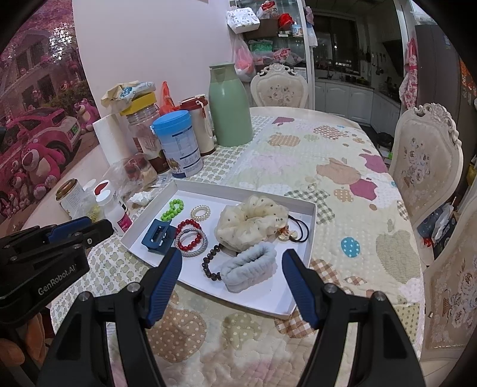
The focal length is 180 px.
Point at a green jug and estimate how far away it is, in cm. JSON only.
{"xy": [227, 96], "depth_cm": 48.1}
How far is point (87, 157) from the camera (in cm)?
41.8
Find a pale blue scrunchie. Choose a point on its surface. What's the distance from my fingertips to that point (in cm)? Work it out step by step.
Where the fingertips would meet: at (231, 253), depth ≈ 12.9 cm
Pale blue scrunchie: at (239, 273), depth ≈ 23.0 cm
Forward = object depth − fingertip depth = 23.0 − 12.9 = 10.1 cm
Right of the fingertips ≈ 1.1 cm
Down from the fingertips ≈ 5.6 cm
Total distance = √(forward² + right² + down²) = √(10.1² + 1.1² + 5.6²) = 11.6 cm
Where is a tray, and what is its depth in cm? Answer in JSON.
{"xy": [270, 297], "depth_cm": 23.5}
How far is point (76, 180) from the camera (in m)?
0.357
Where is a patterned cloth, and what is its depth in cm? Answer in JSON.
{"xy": [206, 340], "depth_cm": 20.1}
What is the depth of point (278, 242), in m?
0.300
